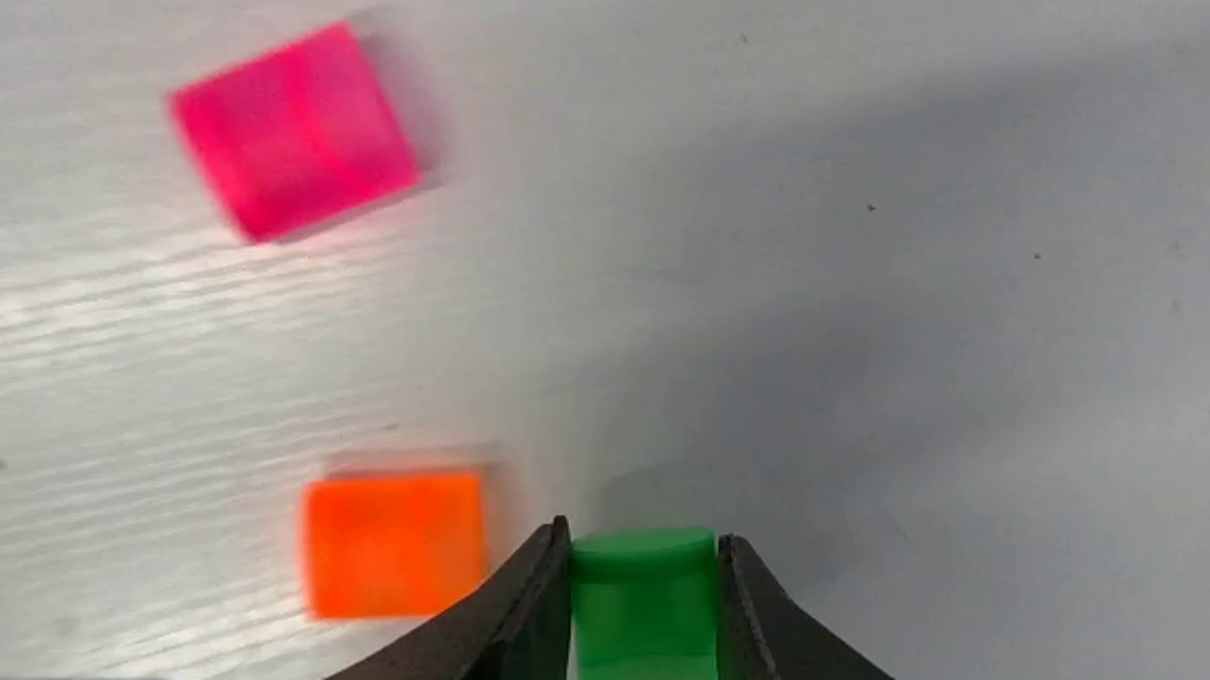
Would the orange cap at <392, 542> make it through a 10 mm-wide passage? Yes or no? no
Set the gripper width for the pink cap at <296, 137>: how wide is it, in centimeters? 3.0 cm
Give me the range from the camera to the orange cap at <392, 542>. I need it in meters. 0.151 m
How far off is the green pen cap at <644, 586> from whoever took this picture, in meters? 0.138 m
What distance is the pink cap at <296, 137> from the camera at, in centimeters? 13.2 cm
